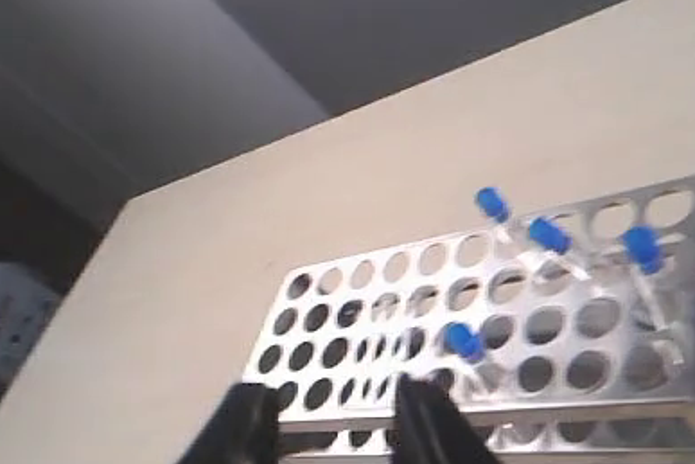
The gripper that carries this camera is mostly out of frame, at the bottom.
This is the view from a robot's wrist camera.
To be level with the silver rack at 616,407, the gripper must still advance 18cm.
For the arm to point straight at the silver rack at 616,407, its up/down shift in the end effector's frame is 12cm down.
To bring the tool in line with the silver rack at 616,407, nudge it right.
